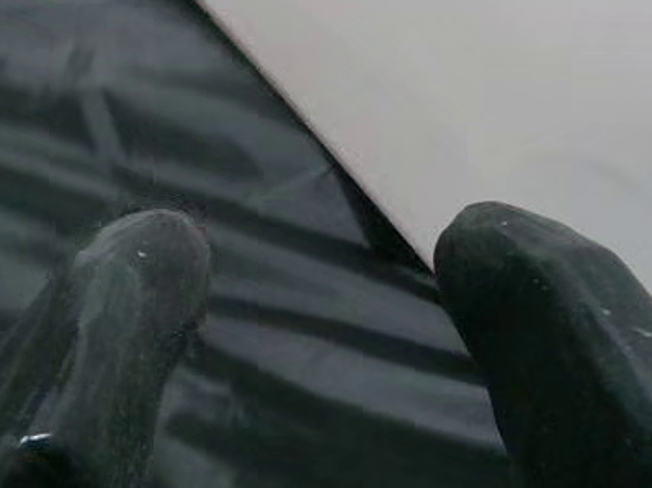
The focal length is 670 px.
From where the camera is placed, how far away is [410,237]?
0.277 meters

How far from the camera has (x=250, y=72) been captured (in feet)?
1.274

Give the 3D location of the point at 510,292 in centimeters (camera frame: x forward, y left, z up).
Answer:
(8.2, -2.2, -0.6)

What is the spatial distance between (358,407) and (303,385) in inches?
0.79

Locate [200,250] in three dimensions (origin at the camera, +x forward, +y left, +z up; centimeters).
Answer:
(9.7, 1.9, -0.1)

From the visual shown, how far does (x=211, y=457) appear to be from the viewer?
21.0 cm

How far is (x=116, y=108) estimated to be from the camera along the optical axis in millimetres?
351

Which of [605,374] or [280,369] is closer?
[605,374]

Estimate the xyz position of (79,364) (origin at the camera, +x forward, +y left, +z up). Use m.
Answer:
(0.060, 0.023, -0.011)

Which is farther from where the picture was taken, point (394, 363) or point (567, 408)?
point (394, 363)

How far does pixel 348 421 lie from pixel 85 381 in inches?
6.93

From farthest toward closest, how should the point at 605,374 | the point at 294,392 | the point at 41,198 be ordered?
the point at 41,198 → the point at 294,392 → the point at 605,374

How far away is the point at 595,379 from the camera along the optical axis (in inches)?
2.59

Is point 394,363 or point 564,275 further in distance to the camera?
point 394,363

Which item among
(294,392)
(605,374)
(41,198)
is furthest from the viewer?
(41,198)

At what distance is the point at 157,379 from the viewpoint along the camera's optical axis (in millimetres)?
78

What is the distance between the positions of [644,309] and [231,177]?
0.264 m

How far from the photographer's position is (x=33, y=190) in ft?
0.974

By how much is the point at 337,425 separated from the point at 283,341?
3.8 centimetres

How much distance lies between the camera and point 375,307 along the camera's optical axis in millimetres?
267

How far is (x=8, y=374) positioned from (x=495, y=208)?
66mm

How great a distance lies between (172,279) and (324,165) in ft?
0.820

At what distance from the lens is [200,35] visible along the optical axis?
420mm
